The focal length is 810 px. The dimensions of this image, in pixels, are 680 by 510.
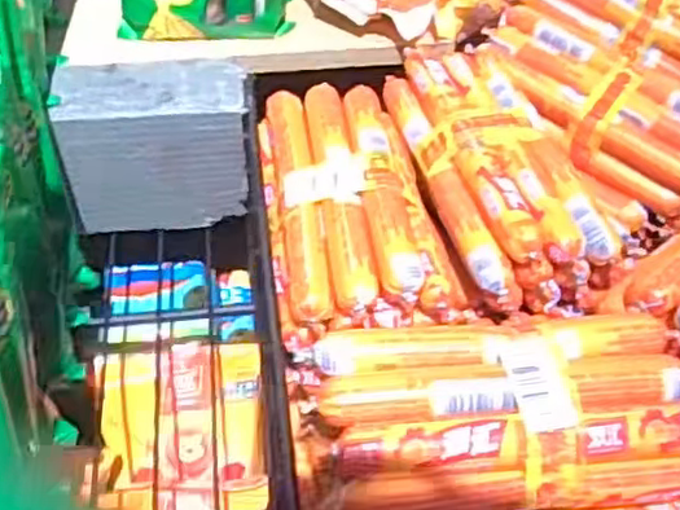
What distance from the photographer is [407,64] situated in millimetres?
476

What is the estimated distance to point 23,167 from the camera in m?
0.404

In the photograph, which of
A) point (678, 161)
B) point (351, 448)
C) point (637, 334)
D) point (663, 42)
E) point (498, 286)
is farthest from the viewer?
point (663, 42)

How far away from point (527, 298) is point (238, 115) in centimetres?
19.3

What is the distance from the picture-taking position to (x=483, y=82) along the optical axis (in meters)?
0.470

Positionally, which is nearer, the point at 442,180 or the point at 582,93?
the point at 442,180

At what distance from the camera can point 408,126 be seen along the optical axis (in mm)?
465

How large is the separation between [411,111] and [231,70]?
0.109 meters

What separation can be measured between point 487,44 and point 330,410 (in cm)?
30.0

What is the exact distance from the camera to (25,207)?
1.314 ft

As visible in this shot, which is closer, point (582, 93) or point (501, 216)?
point (501, 216)

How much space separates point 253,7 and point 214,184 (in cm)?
11.2

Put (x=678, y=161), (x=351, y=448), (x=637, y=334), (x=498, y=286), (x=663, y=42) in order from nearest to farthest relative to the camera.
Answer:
(x=351, y=448) < (x=637, y=334) < (x=498, y=286) < (x=678, y=161) < (x=663, y=42)

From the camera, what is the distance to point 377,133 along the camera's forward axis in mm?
426

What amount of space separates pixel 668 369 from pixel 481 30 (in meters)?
0.282

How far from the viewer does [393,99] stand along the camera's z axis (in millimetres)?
479

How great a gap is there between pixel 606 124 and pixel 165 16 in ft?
0.896

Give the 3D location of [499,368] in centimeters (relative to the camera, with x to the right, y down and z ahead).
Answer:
(6.4, 4.5, 32.7)

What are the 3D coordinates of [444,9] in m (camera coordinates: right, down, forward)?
(0.066, -0.154, 0.500)

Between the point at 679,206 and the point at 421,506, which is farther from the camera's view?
the point at 679,206

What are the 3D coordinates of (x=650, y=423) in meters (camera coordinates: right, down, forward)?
(0.121, 0.066, 0.318)

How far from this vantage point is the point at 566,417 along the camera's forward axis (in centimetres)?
31.8

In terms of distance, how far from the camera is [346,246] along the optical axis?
37.8 centimetres
